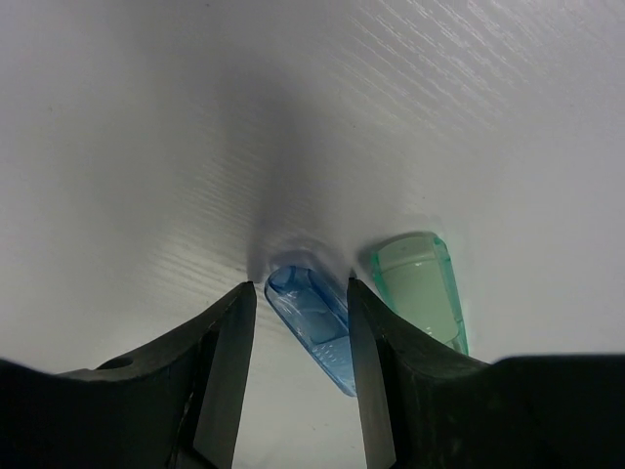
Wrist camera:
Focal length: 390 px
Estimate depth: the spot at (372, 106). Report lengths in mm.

108

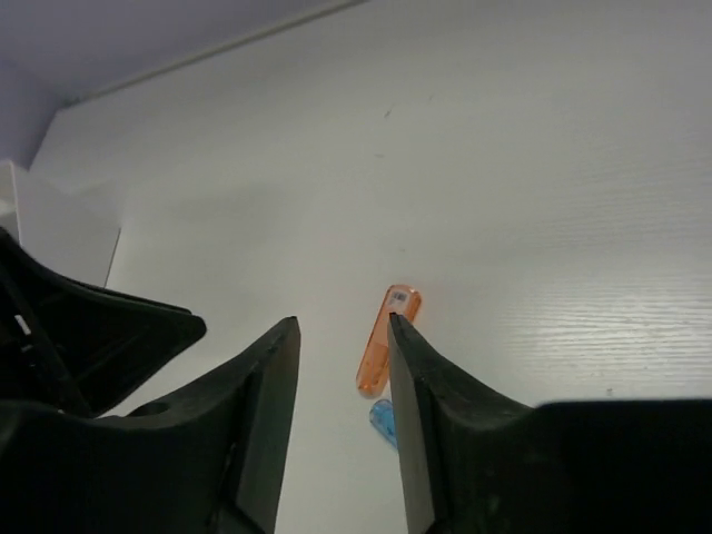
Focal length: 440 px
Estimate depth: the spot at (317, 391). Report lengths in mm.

341

